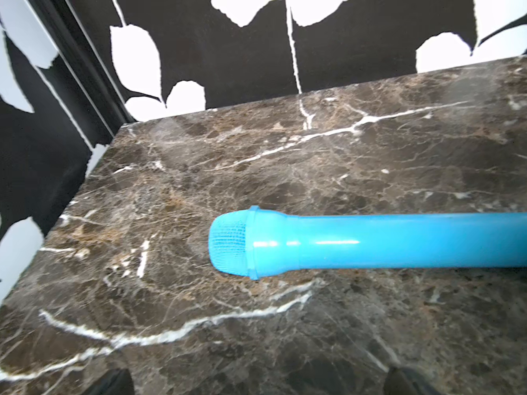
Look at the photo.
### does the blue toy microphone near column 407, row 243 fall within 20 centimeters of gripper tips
yes

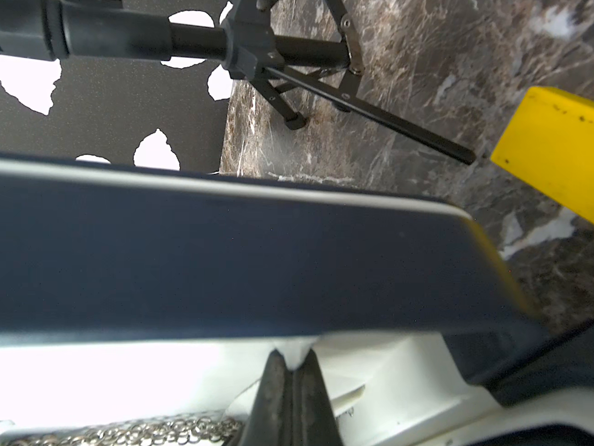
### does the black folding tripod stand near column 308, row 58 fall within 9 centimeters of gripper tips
no

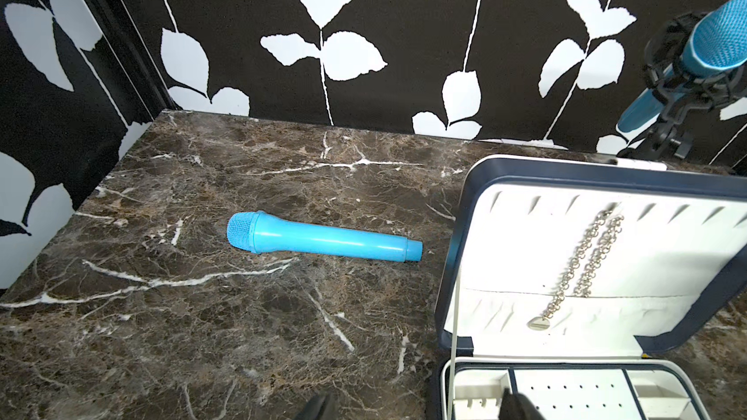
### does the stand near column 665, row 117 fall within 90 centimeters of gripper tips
yes

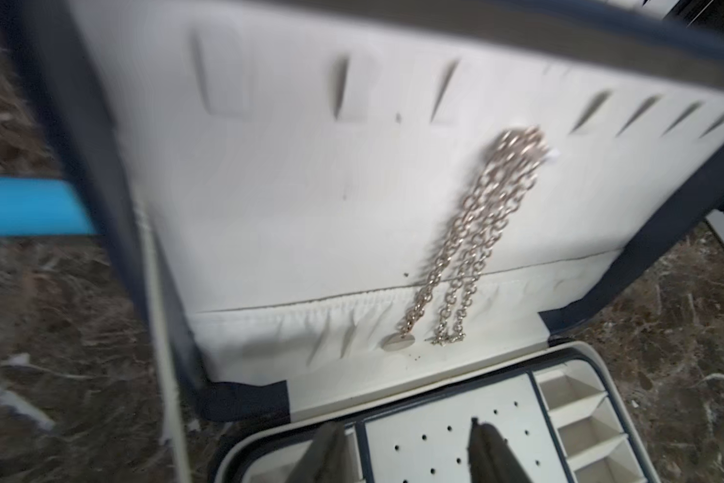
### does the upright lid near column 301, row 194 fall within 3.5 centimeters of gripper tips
no

